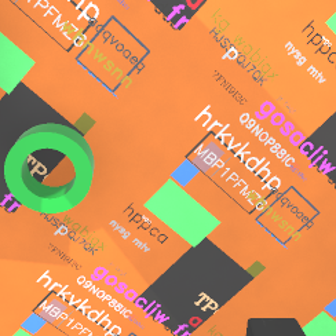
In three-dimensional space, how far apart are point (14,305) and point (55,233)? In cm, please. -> Taking depth into account, point (14,305) and point (55,233) are 6.5 cm apart.
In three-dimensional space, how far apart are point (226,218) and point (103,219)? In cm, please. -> Taking depth into account, point (226,218) and point (103,219) are 8.2 cm apart.
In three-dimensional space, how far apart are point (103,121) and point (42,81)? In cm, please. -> Taking depth into account, point (103,121) and point (42,81) are 4.3 cm apart.
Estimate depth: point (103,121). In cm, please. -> Point (103,121) lies at roughly 29.5 cm from the camera.
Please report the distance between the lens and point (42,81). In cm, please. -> Point (42,81) appears at a camera distance of 28.3 cm.
